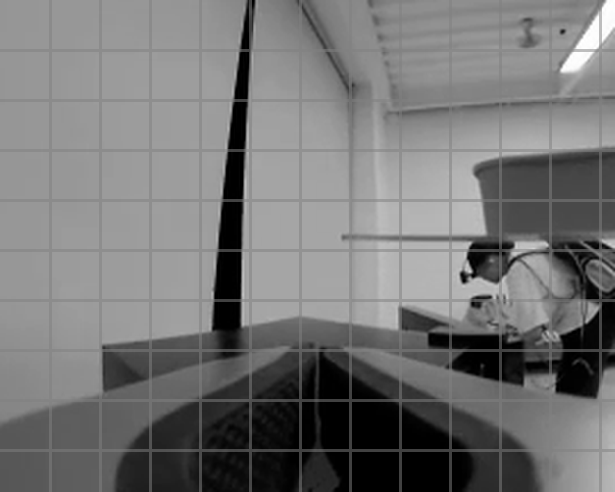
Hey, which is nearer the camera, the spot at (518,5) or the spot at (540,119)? the spot at (518,5)
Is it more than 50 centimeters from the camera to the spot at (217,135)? yes
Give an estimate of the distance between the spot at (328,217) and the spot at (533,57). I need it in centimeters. about 264 centimeters
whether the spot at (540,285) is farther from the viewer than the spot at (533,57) no
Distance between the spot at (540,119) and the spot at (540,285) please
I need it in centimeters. about 280 centimeters
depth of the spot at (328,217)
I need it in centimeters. about 224 centimeters
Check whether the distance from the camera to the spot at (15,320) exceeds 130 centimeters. no
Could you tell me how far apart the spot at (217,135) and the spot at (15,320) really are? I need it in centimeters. about 79 centimeters
